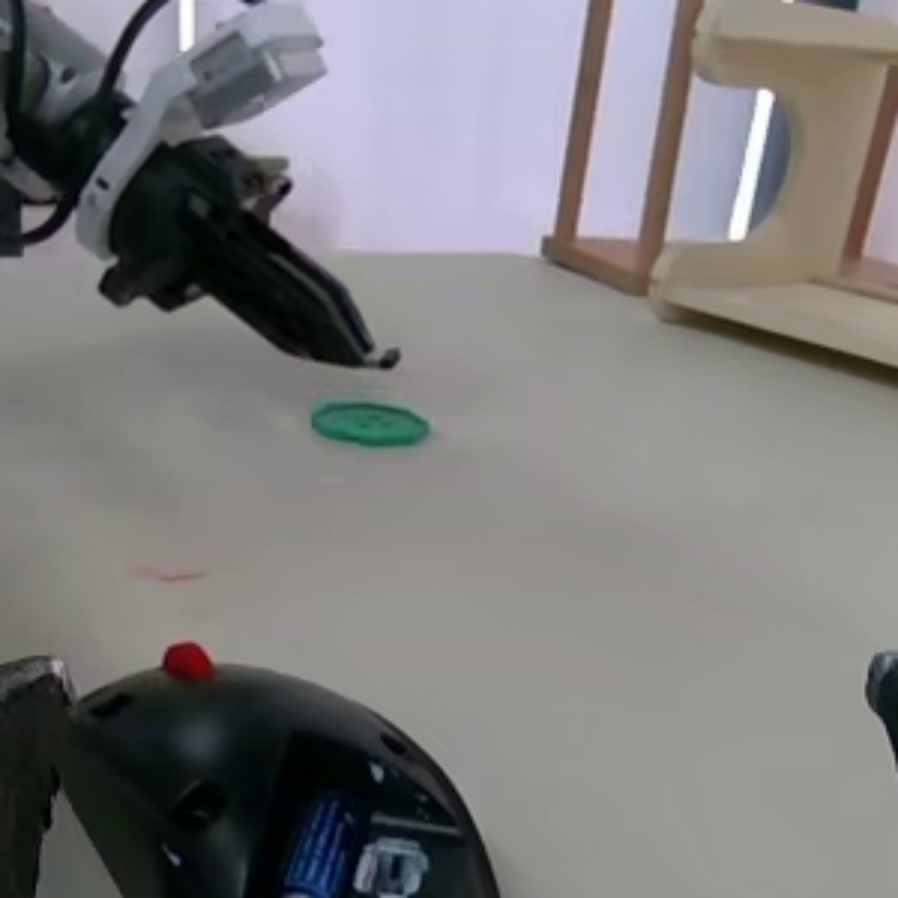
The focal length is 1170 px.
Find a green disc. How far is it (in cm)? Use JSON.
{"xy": [354, 420], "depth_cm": 47.6}
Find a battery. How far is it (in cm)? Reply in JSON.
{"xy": [330, 824], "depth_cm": 20.3}
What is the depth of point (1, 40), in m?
0.451
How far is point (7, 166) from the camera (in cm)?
48.8
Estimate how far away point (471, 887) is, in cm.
20.1
